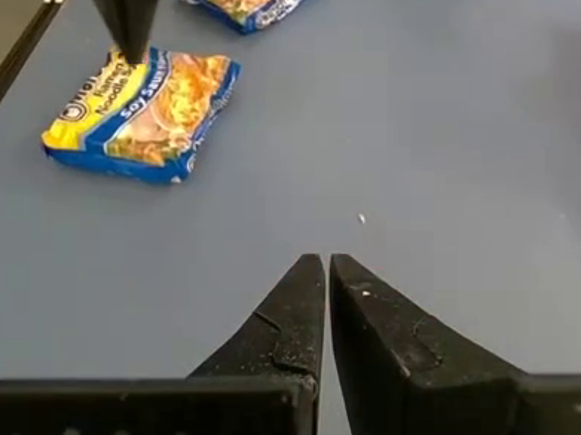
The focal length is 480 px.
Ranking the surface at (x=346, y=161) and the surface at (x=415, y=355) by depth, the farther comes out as the surface at (x=346, y=161).
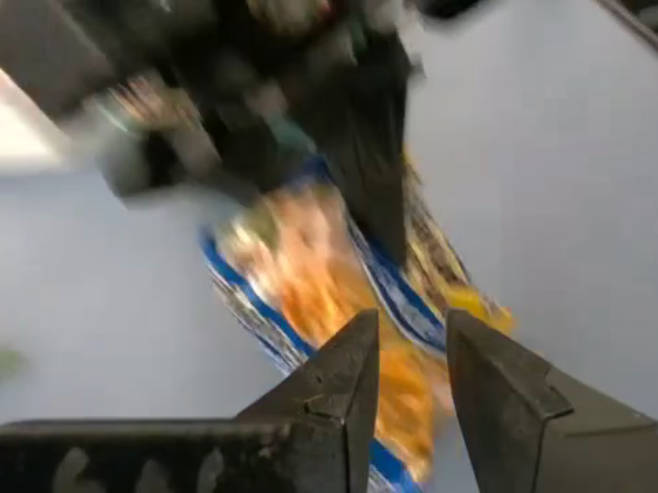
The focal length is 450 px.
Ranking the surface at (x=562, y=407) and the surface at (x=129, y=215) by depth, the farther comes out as the surface at (x=129, y=215).
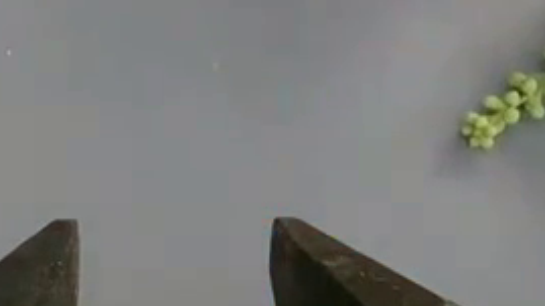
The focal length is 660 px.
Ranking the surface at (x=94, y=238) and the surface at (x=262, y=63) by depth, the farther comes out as the surface at (x=262, y=63).
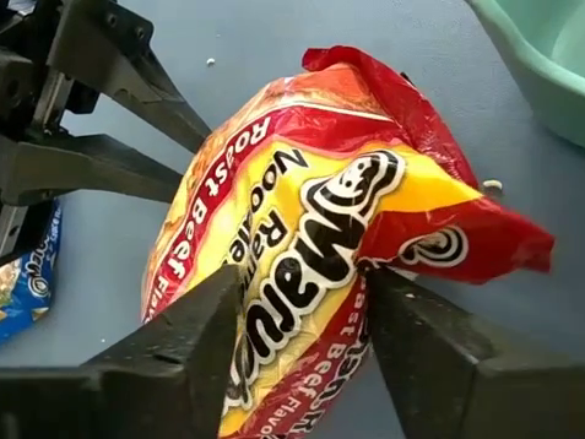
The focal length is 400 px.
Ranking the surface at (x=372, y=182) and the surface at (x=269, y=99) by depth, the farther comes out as the surface at (x=269, y=99).
